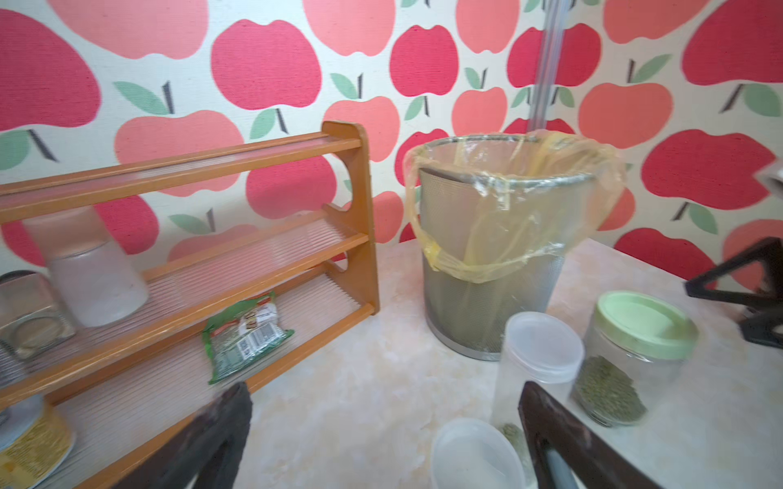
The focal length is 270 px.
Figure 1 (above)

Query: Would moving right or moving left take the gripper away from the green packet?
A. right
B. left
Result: A.
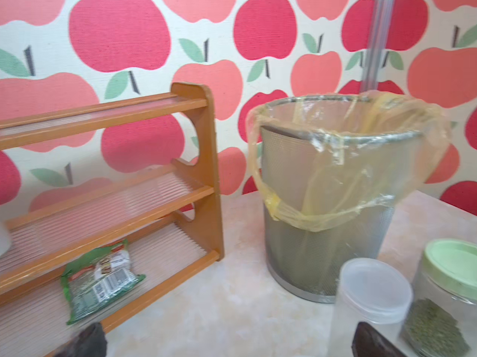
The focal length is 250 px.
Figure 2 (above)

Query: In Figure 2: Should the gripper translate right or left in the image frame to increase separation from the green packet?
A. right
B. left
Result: A.
